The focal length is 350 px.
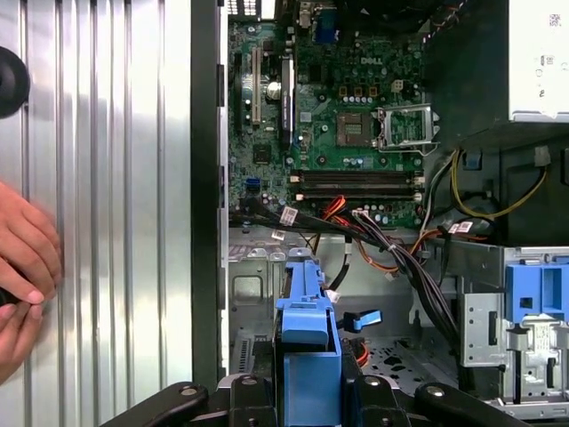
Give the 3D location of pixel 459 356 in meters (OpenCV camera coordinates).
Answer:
(0.153, 0.121, 0.304)

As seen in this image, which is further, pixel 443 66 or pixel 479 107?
pixel 443 66

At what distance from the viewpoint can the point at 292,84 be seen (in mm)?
349

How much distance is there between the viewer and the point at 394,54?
42.5 cm

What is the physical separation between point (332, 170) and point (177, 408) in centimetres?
35.3

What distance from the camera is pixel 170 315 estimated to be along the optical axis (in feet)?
1.394

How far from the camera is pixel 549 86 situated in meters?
0.298

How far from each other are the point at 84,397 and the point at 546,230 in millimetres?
561

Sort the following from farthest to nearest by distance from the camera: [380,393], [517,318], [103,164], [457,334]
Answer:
[103,164]
[457,334]
[517,318]
[380,393]

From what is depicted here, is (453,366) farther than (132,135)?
No

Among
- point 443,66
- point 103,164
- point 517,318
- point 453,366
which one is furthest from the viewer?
point 103,164

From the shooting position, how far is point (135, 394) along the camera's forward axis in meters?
0.424

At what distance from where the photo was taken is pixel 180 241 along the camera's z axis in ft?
1.393

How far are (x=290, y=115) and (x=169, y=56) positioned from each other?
18.9 cm

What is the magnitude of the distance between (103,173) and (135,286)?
0.141 metres

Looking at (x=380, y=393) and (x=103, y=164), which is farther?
(x=103, y=164)

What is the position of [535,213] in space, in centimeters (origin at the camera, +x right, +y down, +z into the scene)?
(27.8, -0.4, 38.4)

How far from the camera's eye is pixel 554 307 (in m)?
0.283

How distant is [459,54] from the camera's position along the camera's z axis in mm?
363

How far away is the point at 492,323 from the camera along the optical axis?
28.7 cm

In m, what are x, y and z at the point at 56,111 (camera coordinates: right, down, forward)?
(-0.269, -0.125, 0.415)

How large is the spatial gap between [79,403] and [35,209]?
0.778 feet

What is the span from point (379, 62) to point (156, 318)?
16.08 inches
